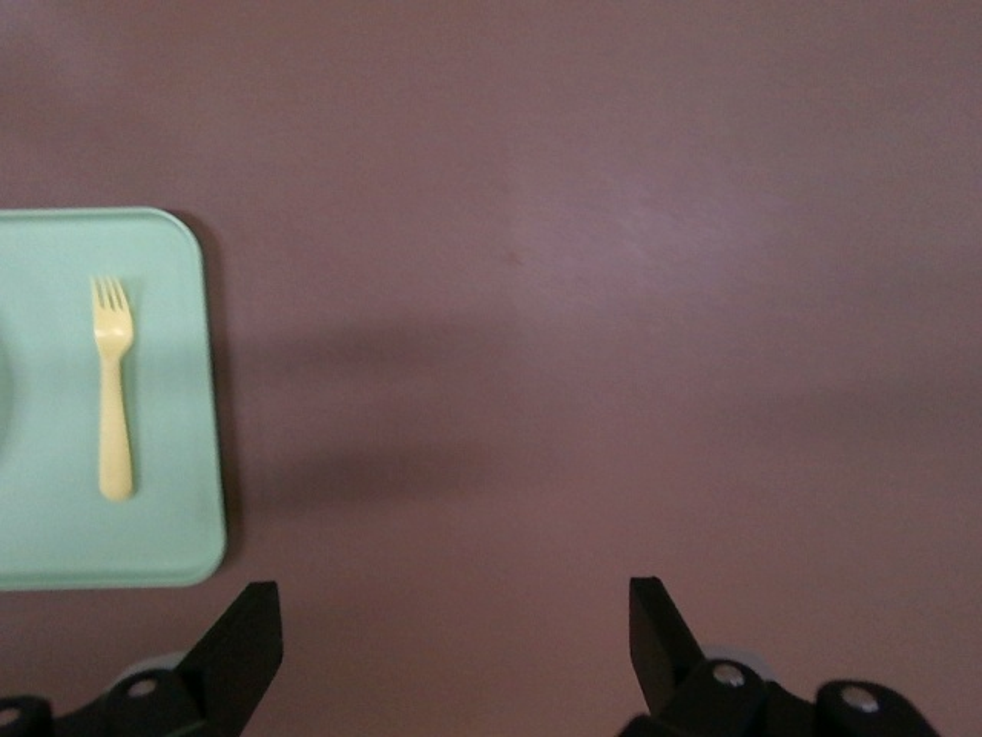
Question: How far would my fingertips travel in a straight line to get to the rectangular light green tray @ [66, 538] (cm)? Reply in plain English.
Answer: I estimate 40.4cm.

Question: How much must you move, and which ways, to put your fingers on the fork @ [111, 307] (cm)? Reply in plain English.
Answer: 25.0cm to the left, 7.5cm up and 25.3cm forward, relative to the hand.

